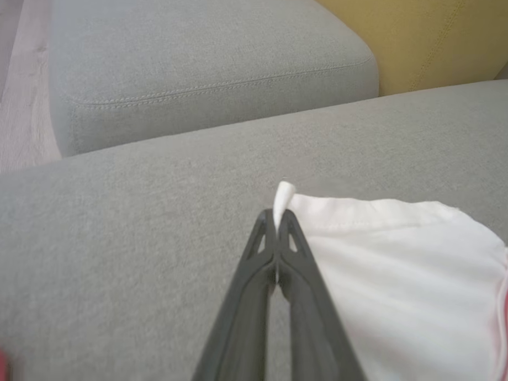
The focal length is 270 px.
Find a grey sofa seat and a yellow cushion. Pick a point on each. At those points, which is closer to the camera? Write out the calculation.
Grey sofa seat: pixel (183, 57), depth ≈ 37.7 cm
Yellow cushion: pixel (443, 31), depth ≈ 45.3 cm
Depths: 37.7 < 45.3
Closer to the camera: grey sofa seat
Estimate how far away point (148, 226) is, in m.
0.189
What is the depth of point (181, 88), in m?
0.364
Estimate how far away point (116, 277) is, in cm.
16.4
